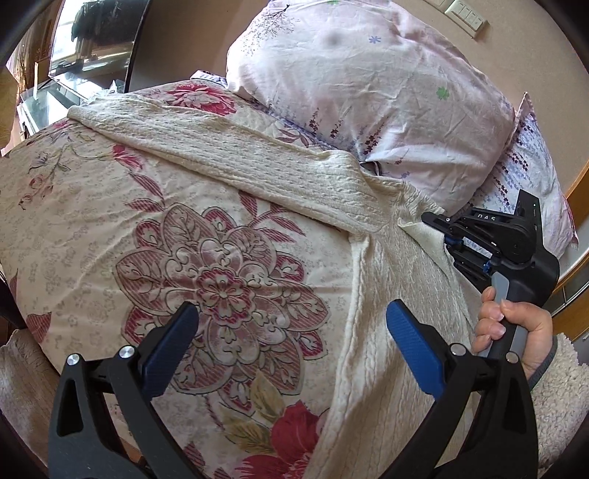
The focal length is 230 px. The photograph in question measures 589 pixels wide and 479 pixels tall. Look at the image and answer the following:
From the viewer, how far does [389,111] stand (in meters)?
0.281

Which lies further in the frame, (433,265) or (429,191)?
(429,191)

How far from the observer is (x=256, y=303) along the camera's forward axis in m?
0.142

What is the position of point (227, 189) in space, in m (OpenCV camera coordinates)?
(-0.059, -0.046, 0.194)

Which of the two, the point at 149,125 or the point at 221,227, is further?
the point at 149,125

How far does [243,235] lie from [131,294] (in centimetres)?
9.3

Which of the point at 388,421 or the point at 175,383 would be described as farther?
the point at 388,421

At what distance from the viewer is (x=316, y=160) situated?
28.6 cm

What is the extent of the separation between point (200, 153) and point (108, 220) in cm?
10.8

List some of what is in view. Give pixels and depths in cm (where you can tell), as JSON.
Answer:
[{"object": "floral bedspread", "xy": [110, 220], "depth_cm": 12.0}, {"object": "cream cable-knit sweater", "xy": [390, 294]}]

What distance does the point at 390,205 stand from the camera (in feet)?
1.085

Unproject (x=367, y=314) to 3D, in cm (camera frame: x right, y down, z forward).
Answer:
(6.0, 6.0, 16.9)

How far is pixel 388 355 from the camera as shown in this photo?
5.82 inches

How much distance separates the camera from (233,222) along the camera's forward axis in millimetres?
173

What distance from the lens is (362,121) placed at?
304 millimetres

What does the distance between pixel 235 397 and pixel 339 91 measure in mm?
373

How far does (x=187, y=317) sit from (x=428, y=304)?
24.9cm

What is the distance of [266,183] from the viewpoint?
0.684 ft
